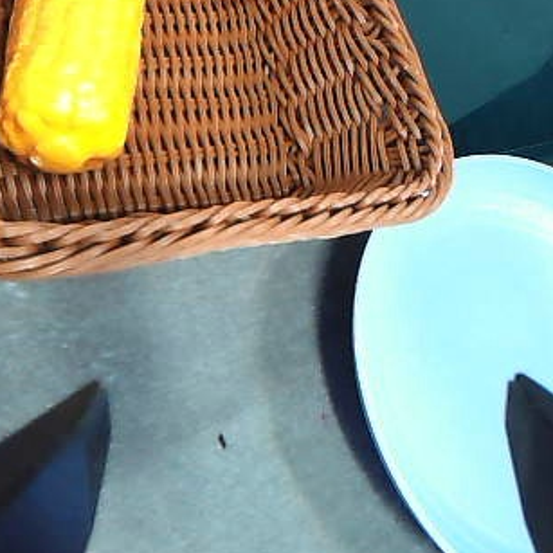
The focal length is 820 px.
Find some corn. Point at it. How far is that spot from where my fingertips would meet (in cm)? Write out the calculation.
Where the fingertips would meet: pixel (317, 401), depth ~ 12.3 cm
Corn: pixel (78, 9), depth ~ 28.4 cm
Ahead = object depth - fingertip depth = 28.4 - 12.3 = 16.1 cm
Right of the fingertips ~ -8.2 cm
Down from the fingertips ~ -9.7 cm
Total distance = sqrt(ahead**2 + right**2 + down**2) = sqrt(16.1**2 + (-8.2)**2 + (-9.7)**2) = 20.5 cm
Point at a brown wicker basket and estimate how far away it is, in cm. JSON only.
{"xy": [287, 121], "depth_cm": 35.9}
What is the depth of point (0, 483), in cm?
9.0
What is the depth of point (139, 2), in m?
0.310
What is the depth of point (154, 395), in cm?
29.5
